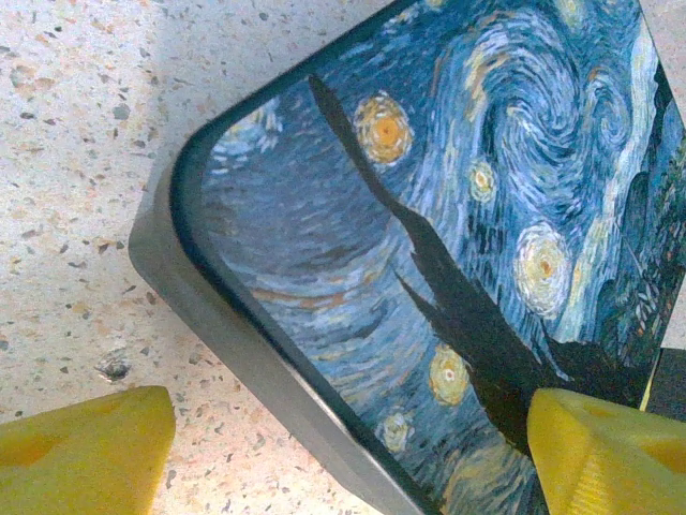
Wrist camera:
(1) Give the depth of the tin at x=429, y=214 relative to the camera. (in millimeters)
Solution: 77 millimeters
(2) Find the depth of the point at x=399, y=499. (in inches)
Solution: 3.0 inches
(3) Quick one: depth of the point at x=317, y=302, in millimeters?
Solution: 65 millimeters
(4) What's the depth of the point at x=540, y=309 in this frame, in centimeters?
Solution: 9.7 centimeters
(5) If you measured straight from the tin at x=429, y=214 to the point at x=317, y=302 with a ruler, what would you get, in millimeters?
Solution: 28 millimeters
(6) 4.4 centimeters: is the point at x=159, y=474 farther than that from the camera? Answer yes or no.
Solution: yes
